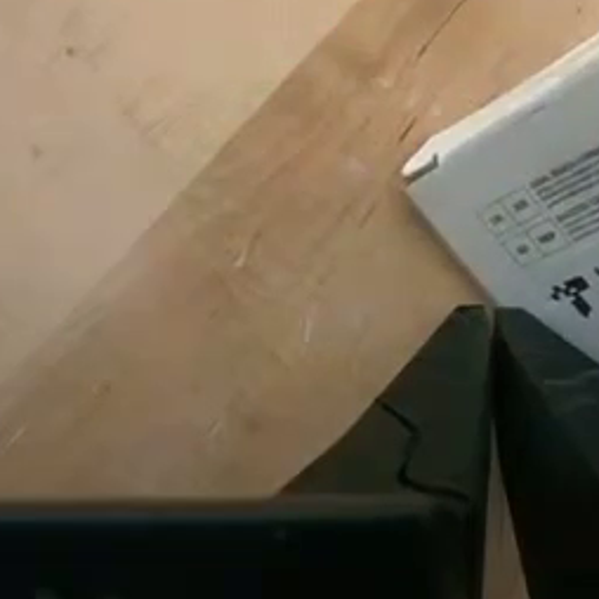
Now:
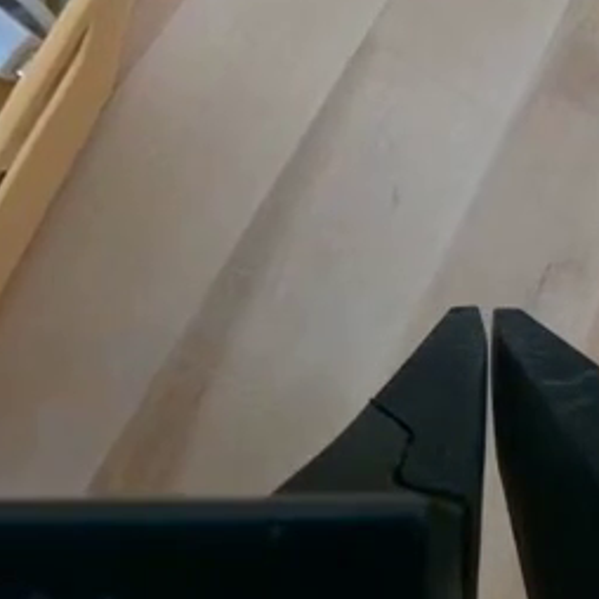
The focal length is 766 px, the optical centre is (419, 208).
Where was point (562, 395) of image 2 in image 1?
on the gripper
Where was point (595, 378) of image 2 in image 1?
on the gripper
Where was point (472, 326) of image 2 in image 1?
on the gripper
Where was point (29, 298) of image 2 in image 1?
out of view
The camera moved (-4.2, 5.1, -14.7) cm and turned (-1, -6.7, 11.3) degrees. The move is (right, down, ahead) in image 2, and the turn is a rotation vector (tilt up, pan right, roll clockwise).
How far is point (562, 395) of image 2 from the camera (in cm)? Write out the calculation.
In image 1: it moves with the camera, so can't triangulate
Depth ≈ 7.6 cm
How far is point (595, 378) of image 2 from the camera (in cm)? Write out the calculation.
In image 1: it moves with the camera, so can't triangulate
Depth ≈ 8.1 cm
